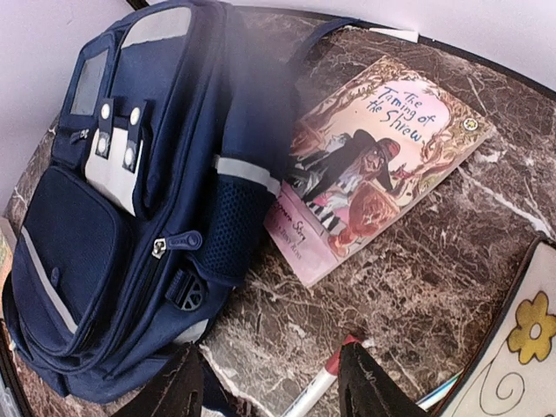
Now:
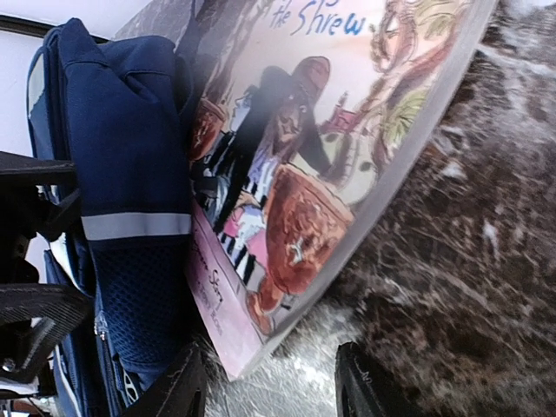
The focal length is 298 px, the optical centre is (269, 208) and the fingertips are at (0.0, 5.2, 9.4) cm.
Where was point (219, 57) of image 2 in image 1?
[321, 103]
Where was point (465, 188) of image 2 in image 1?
[436, 216]
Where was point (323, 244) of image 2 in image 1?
[384, 218]
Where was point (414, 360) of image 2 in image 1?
[405, 283]
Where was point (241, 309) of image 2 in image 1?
[322, 244]
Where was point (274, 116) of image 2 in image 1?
[362, 156]
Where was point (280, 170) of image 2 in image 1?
[363, 182]
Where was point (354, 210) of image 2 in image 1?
[400, 208]
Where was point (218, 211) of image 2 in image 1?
[308, 190]
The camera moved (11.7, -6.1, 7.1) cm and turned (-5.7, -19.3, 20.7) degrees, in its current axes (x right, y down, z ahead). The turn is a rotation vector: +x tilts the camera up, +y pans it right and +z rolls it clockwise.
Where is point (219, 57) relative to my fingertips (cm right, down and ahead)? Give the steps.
Match in image 1: (321, 103)
Lens distortion: large, but it mostly cancels out here
Corrected for the turn = (321, 103) rotated by (5.7, 19.3, -20.7) degrees = (383, 22)
Parallax in x = 383 - 219 = 164 px
Pixels from centre = 383 - 269 = 114 px
Depth = (focal length · move right - pixels from centre · move ahead) / parallax = (298 · 11.7 - 114 · 7.1) / 164 = (3486.6 - 809.4) / 164 = 2677.2 / 164 = 16.3 cm
Right of the camera ≈ -3.1 cm
Down from the camera ≈ -9.2 cm
From the fingertips = (right, down, depth) - fingertips = (-3.1, -9.2, 16.3) - (0.0, 5.2, 9.4) = (-3.1, -14.4, 6.9) cm
Between the fingers? no
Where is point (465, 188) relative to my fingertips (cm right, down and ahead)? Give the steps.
Match in image 1: (436, 216)
Lens distortion: too large to triangulate
Depth ≈ 7.4 cm
Right of the camera ≈ 5.7 cm
Down from the camera ≈ -0.6 cm
From the fingertips = (right, down, depth) - fingertips = (5.7, -0.6, 7.4) - (0.0, 5.2, 9.4) = (5.7, -5.8, -2.0) cm
Between the fingers? no
